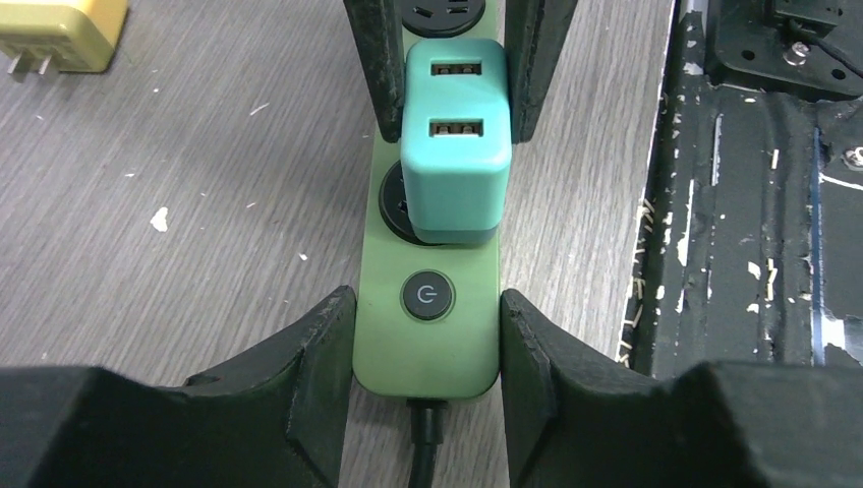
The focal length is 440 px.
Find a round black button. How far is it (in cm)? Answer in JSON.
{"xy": [424, 296], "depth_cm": 13.5}
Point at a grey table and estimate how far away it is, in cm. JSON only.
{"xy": [184, 203], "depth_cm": 18.3}
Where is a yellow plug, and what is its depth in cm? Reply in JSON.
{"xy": [56, 36], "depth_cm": 18.5}
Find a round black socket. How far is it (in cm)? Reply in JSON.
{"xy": [392, 203], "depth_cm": 14.3}
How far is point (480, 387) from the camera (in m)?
0.126
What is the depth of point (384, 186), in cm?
14.5
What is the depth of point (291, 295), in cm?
17.0
